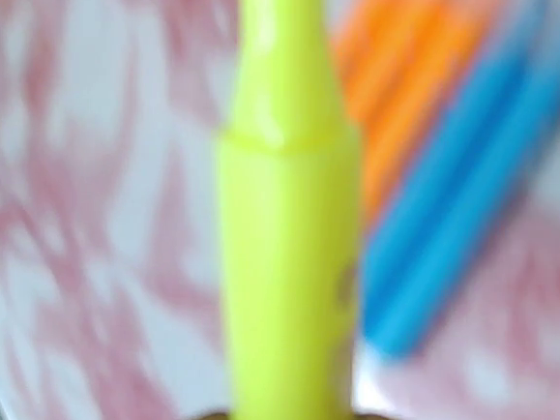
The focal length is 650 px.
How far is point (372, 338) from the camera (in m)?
0.177
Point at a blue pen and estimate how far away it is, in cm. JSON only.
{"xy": [408, 310], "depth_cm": 17.3}
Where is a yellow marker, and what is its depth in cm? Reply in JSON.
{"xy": [288, 148], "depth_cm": 6.2}
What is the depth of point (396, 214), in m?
0.183
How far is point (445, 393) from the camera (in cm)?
17.7
